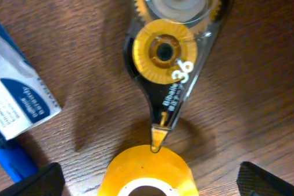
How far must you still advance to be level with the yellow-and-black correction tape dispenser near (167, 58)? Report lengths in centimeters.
About 1.6 centimeters
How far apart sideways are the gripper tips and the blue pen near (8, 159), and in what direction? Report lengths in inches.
Left: 3.0 inches
